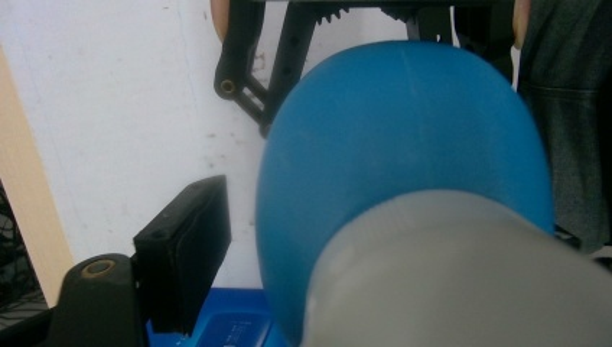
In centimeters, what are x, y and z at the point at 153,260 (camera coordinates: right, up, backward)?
(-3.8, -2.2, -7.8)

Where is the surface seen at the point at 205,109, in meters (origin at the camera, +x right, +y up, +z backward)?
(-0.102, 0.065, -0.316)

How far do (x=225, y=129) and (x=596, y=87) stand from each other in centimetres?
40.2

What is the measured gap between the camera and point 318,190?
78mm

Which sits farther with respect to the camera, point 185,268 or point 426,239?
point 185,268

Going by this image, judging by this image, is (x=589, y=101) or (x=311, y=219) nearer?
(x=311, y=219)

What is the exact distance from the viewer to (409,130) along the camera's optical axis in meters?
0.076

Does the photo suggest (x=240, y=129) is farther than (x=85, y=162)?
No

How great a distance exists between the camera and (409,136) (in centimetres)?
7.6

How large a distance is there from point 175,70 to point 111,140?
0.364ft

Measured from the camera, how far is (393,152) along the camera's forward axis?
7.5 centimetres

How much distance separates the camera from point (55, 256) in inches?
16.25

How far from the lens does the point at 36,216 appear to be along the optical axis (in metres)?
0.398

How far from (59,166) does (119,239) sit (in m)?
0.106

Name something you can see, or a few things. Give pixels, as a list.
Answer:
- grey cap (464, 282)

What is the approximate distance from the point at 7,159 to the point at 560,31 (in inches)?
26.55

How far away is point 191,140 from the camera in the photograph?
0.328 m

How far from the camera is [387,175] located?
0.245 ft
